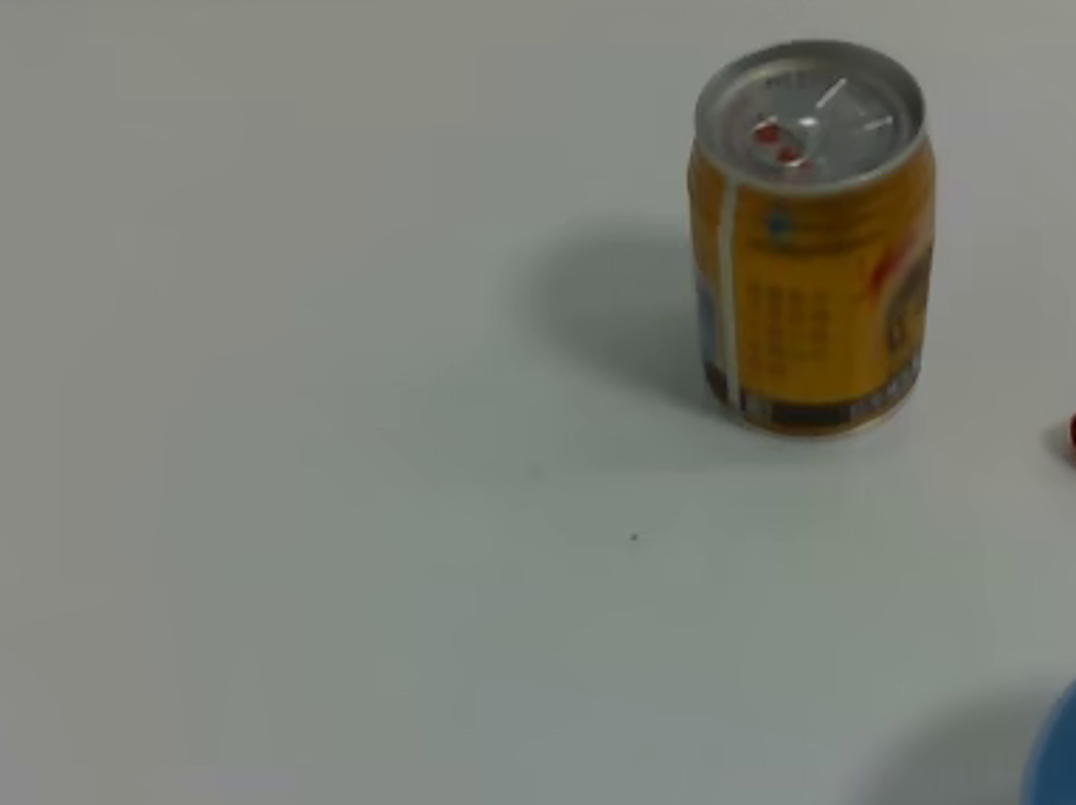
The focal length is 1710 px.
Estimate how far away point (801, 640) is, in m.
0.46
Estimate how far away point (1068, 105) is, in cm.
60.0
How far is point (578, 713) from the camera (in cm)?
44.7
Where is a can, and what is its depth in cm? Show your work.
Position in the image: (809, 173)
Endpoints: (811, 43), (811, 434)
Size in the image = 434 - 43 = 391 px
Real size ≈ 11.0 cm
Distance from the camera = focal length · real size / size in the image = 1710 · 11.0 / 391 = 48.1 cm
